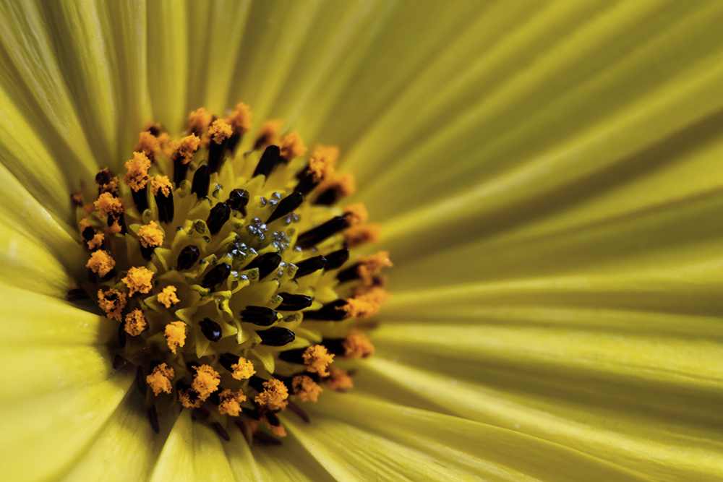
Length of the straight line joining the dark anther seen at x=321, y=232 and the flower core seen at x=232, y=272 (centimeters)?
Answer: 0.5 cm.
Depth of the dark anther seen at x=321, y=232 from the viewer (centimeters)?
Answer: 4.3 cm.
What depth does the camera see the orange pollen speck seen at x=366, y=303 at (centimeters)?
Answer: 4.3 cm.
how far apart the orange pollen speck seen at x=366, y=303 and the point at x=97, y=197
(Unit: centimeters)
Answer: 1.2 cm.
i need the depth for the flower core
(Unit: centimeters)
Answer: 3.9 cm.
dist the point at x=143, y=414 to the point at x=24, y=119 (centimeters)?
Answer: 1.1 cm.
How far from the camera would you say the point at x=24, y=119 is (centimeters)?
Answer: 3.7 cm.
